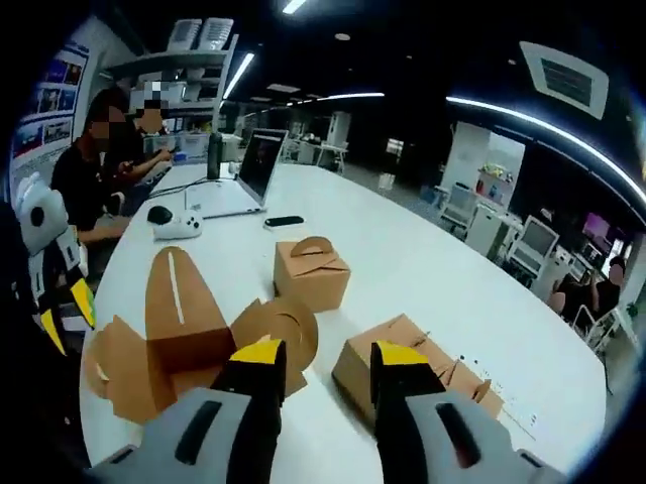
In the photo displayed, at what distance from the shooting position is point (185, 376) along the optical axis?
176mm

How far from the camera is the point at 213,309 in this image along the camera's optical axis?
0.600 feet

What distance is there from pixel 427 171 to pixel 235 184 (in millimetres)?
4902

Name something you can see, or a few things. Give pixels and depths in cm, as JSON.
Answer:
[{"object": "laptop", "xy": [247, 182], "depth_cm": 74.9}, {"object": "phone", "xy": [283, 221], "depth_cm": 58.9}, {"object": "white game controller", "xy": [177, 226], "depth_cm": 41.6}]

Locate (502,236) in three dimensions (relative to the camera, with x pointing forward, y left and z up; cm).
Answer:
(232.4, -251.7, 8.9)

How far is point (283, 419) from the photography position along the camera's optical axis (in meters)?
0.173

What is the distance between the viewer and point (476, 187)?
2992 mm

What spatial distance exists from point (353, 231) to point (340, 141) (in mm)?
5408

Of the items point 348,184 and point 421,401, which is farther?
point 348,184

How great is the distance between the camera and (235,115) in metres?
4.708

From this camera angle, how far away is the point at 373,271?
18.88 inches

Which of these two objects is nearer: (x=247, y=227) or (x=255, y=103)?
(x=247, y=227)

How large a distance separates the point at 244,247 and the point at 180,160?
169.3 centimetres

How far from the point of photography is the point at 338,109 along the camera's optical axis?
198.57 inches

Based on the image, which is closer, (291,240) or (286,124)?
(291,240)

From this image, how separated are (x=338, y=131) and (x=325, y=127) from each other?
0.385 metres

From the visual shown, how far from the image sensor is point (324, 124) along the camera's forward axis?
521.0 cm

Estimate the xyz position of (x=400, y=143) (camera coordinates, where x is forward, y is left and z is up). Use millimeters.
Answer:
(4706, -1803, 2474)
